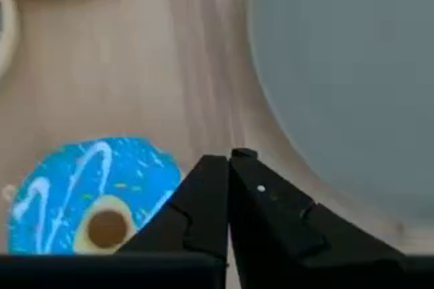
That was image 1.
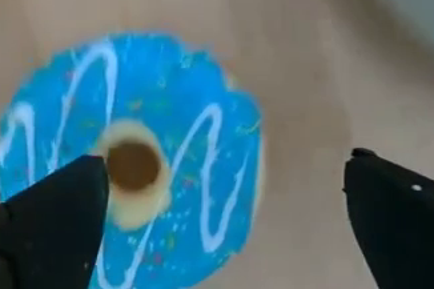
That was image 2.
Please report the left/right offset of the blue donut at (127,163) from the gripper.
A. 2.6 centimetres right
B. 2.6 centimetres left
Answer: B
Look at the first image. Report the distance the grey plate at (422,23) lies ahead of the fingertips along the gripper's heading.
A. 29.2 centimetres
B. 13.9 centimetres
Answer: B
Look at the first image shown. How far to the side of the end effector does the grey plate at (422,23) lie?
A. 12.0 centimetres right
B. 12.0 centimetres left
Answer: A
